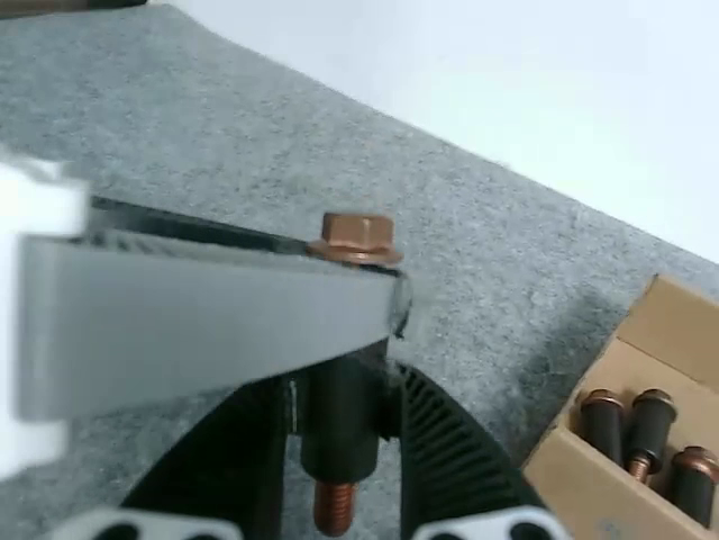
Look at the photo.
### Does the surface at (346, 511) or the surface at (424, 304) sit farther from the camera?
surface at (424, 304)

### Who's farther from the camera here, the surface at (627, 168) or the surface at (553, 286)?
surface at (627, 168)

### Tell me the distance from the viewpoint to the surface at (454, 469). Report lengths in cm.
8.9

